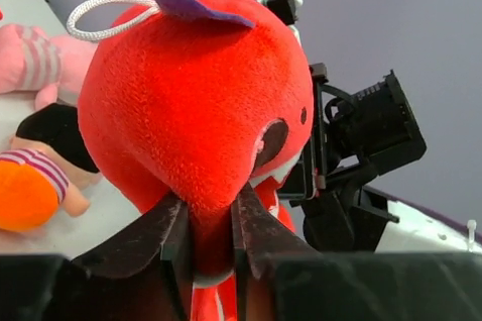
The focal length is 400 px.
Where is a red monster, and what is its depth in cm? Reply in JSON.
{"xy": [197, 102], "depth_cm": 11.7}
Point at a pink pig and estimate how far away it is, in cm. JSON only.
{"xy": [26, 60], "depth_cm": 50.0}
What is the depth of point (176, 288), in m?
0.084
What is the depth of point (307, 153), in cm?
26.4
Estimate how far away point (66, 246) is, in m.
0.459
